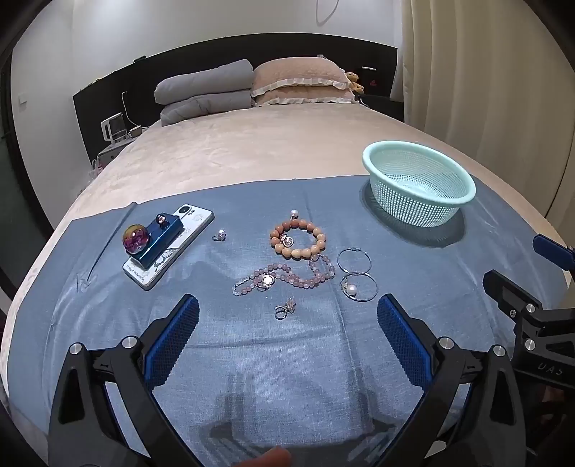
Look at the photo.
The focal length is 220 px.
Point (400, 196) is how far from the camera, in inches? A rough figure will do. 11 inches.
Find the real distance, not the image one, between point (403, 193) and point (182, 317). Answer in inches. A rough figure will do. 11 inches.
Straight-line distance, point (389, 386) to point (400, 196), in inches? A rough figure will do. 9 inches.
which one closer to camera, point (248, 345) or point (182, 317)? Point (182, 317).
What distance is point (403, 193) from the camera at, in inches? A rough figure will do. 10 inches.
What distance separates point (269, 105) from the camera, in inches? A rough figure will do. 48 inches.
